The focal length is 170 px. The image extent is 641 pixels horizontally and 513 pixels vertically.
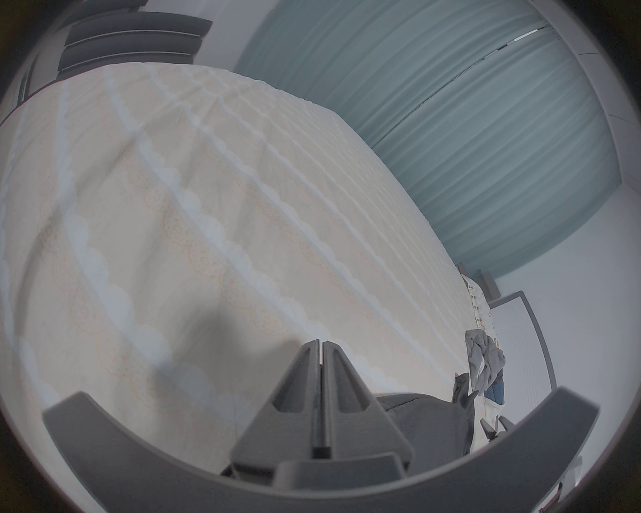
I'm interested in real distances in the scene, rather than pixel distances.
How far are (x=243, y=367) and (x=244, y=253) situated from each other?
78 millimetres

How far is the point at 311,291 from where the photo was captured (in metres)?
0.15

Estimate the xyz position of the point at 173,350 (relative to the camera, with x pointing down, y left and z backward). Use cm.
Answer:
(5.0, 7.8, -6.8)

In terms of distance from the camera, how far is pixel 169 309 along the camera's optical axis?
75 millimetres

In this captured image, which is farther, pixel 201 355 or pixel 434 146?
pixel 434 146

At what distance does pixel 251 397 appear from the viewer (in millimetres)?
81

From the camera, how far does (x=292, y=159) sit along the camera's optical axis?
234 millimetres

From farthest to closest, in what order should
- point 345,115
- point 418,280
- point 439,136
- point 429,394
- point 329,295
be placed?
1. point 345,115
2. point 439,136
3. point 418,280
4. point 429,394
5. point 329,295

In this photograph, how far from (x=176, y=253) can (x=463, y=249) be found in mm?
1822

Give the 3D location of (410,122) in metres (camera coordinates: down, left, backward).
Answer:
(-0.956, -0.648, -0.949)

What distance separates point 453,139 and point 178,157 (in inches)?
59.42

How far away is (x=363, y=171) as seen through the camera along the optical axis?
1.530 feet

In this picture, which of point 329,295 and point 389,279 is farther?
point 389,279

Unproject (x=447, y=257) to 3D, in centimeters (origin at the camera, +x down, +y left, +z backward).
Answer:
(0.4, -77.2, -90.4)

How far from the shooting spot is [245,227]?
5.22 inches

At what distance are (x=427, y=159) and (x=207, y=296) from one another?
1.48 metres

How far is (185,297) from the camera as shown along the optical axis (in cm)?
8.4

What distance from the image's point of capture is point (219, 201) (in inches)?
4.97

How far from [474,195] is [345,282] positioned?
1.51 metres

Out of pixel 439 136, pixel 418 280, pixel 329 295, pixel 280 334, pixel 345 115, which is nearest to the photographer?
pixel 280 334

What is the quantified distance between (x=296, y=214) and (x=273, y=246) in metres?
0.05

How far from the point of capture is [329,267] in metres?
0.18

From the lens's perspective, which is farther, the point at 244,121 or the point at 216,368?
the point at 244,121
